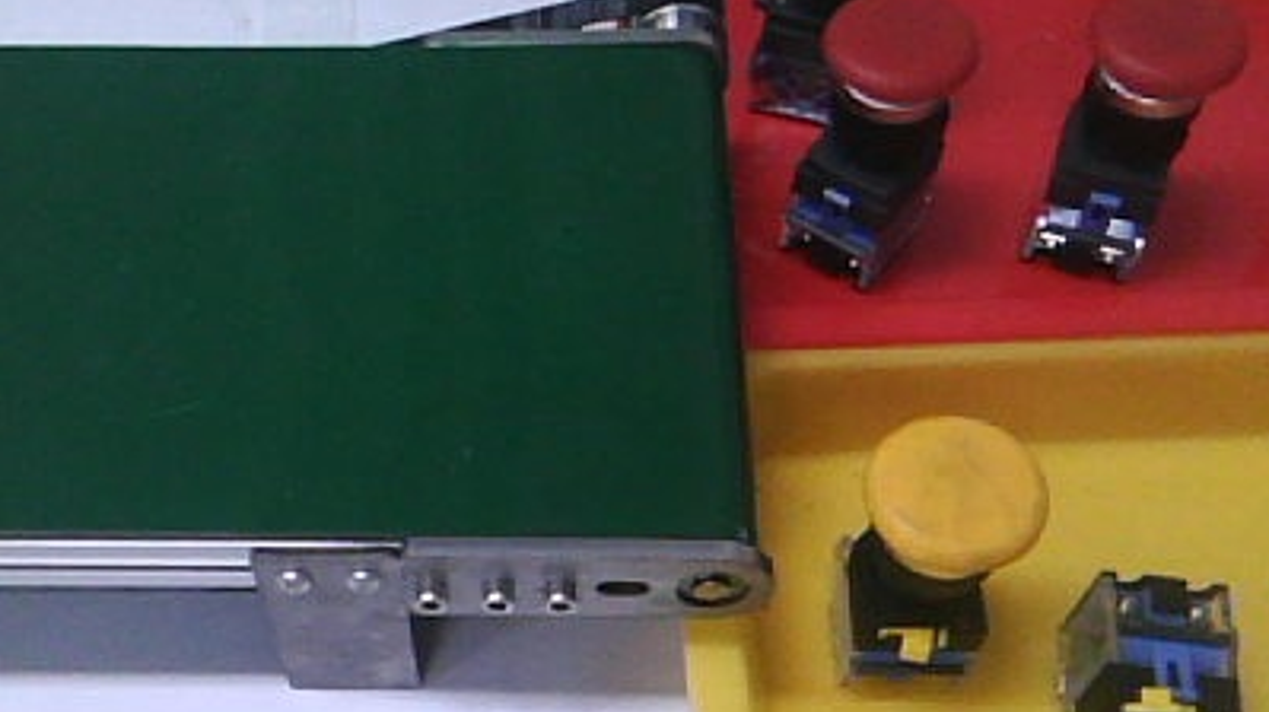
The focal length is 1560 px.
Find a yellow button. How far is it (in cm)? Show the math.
Location: (952, 491)
Endpoints: (866, 497), (1047, 497)
Size in pixels = 1047 - 866 = 181 px
Physical size ≈ 3.7 cm
Distance from the camera = focal length · physical size / size in pixels = 1560 · 3.7 / 181 = 31.9 cm
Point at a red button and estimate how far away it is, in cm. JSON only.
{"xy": [1165, 39], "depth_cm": 39.0}
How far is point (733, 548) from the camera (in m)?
0.338
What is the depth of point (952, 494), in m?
0.333
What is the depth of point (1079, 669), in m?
0.375
